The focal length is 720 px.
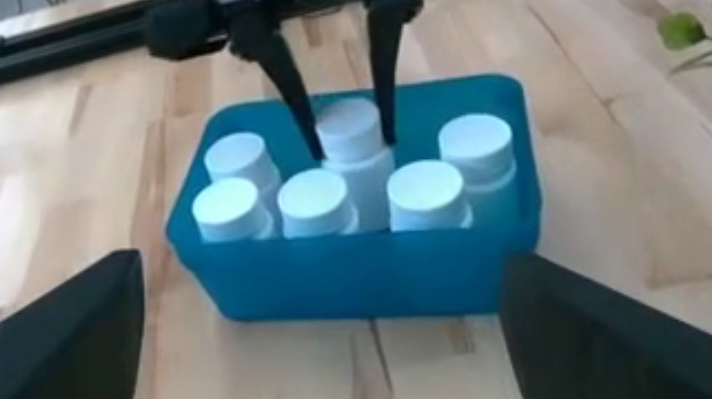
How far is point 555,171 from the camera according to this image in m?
0.445

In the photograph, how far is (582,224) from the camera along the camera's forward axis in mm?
410

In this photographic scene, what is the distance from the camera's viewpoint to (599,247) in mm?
396

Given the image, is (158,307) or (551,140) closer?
(158,307)

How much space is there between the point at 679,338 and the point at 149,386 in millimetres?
337

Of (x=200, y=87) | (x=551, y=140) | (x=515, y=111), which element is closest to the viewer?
(x=515, y=111)

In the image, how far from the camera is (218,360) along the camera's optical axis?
0.380 meters

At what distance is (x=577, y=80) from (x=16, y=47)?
54.8cm

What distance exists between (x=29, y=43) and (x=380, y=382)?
55.2cm

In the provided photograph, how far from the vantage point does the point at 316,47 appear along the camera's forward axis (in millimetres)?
614

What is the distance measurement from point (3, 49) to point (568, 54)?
55.1 cm

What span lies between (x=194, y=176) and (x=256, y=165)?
38 mm

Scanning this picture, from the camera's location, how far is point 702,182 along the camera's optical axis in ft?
1.367

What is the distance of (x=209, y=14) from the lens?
0.363 meters

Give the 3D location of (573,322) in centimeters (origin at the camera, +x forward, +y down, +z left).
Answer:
(9.0, 1.4, -2.5)

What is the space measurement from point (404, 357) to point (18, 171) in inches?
14.48

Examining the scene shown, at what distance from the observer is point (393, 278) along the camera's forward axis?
14.05 inches

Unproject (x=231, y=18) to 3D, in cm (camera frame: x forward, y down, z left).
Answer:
(36.2, -9.3, 6.4)

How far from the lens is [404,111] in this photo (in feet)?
1.411

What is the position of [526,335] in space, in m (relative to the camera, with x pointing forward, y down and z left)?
(0.102, 0.018, -0.022)

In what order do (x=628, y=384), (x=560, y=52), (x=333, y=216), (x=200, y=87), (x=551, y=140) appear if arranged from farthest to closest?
(x=200, y=87) > (x=560, y=52) > (x=551, y=140) > (x=333, y=216) > (x=628, y=384)

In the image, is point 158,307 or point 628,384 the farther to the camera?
point 158,307

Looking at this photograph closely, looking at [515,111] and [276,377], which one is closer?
[276,377]
